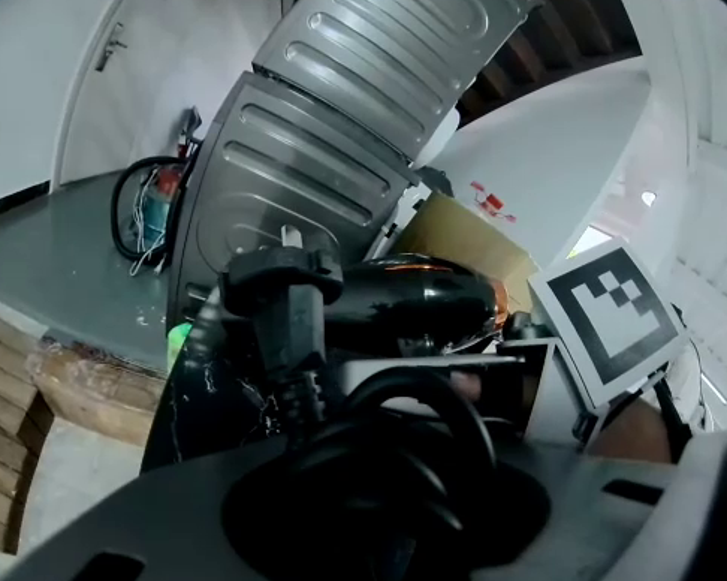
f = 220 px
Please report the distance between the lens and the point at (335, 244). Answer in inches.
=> 25.1 in
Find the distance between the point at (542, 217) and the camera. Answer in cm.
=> 94.9 cm
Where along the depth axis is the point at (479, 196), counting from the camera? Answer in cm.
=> 74.7 cm
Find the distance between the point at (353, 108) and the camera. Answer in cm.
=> 46.4 cm
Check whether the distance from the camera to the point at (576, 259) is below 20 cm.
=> yes
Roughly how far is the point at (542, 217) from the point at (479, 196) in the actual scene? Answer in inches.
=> 20.8 in
